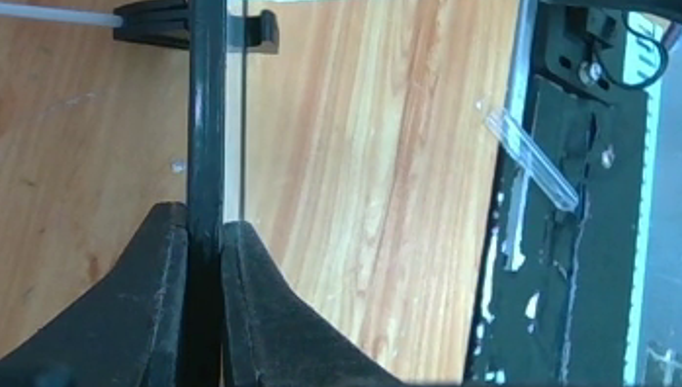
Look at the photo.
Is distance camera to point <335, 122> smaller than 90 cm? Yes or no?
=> Yes.
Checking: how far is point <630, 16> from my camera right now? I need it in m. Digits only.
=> 0.547
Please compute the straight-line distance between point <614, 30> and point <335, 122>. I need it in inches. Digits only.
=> 8.7
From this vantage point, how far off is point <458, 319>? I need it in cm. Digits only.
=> 44.2
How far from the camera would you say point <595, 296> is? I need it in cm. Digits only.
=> 50.8
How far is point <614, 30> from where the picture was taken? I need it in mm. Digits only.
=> 529
